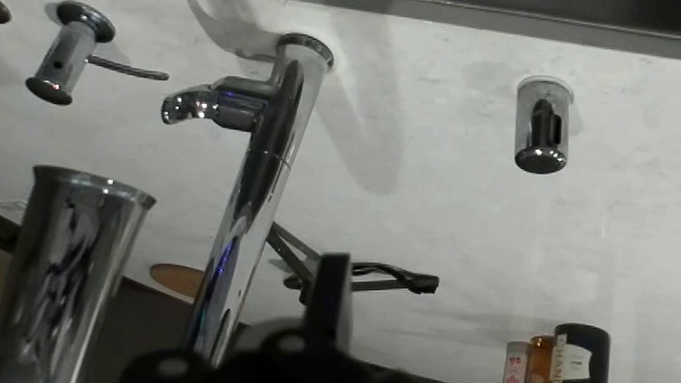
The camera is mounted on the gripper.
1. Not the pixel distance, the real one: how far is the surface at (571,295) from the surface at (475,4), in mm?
Somewhere around 591 millimeters.
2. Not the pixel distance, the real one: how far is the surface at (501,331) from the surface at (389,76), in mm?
Somewhere around 753 millimeters.
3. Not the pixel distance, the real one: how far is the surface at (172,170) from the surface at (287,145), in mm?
Somewhere around 405 millimeters.
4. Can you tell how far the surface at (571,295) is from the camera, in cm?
Looks like 95.3 centimeters.
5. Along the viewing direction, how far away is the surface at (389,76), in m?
0.586 meters from the camera.
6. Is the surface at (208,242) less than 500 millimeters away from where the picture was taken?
nope
